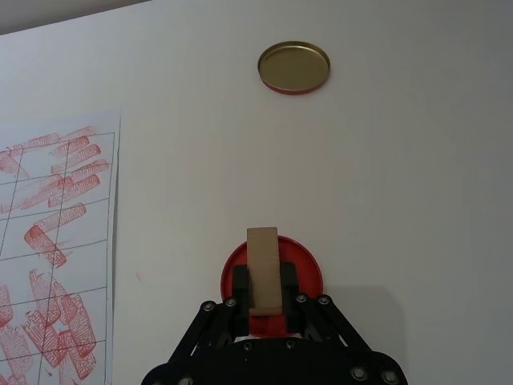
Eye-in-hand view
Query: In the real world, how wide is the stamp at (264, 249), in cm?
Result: 1.6 centimeters.
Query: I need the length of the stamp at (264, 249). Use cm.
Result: 4.6 centimeters.
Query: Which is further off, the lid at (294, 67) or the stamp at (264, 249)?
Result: The lid.
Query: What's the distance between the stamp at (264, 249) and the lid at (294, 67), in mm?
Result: 194 millimeters.
